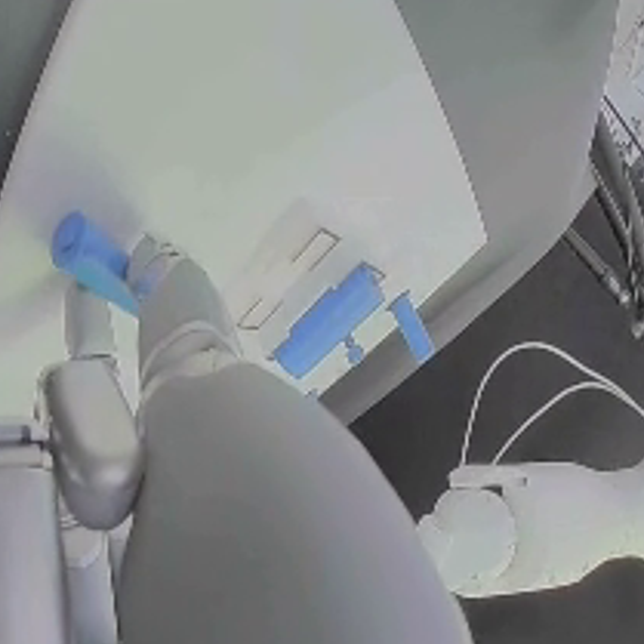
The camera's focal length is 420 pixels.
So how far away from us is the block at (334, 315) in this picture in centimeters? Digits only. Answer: 21.5
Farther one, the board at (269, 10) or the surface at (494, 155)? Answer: surface at (494, 155)
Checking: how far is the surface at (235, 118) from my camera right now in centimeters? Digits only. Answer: 12.1
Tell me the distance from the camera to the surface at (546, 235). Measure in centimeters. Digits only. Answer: 62.7
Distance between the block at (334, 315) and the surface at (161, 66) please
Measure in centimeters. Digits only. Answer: 13.9
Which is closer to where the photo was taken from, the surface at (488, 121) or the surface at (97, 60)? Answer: surface at (97, 60)
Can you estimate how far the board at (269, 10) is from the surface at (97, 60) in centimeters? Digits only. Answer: 4.7
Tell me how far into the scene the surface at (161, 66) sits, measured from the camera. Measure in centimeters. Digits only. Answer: 9.3
